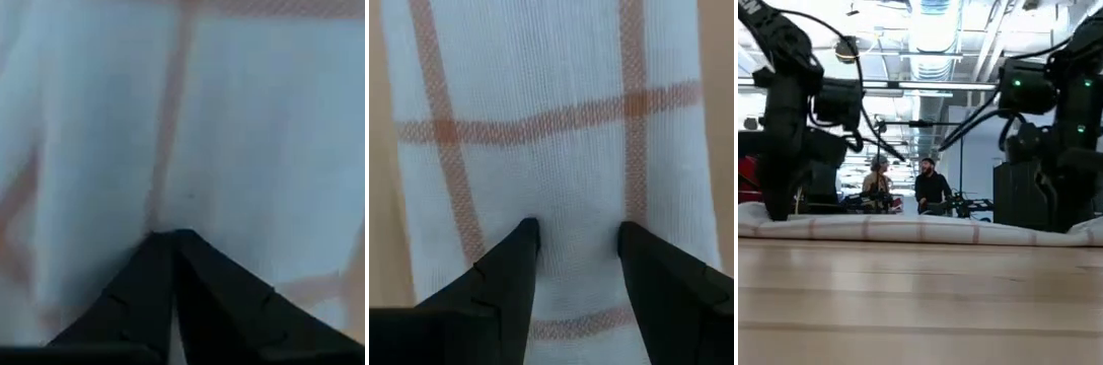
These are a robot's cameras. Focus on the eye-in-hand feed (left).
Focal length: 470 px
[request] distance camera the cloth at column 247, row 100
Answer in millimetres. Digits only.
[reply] 113
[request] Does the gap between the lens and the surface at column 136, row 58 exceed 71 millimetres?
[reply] Yep.
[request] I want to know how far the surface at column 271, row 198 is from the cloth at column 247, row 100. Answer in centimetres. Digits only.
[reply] 2.6
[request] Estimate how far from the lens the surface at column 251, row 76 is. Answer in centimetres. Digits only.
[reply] 11.2
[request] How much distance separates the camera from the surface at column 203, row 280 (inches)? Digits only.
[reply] 3.2
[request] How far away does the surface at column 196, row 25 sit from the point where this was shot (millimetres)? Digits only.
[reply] 105
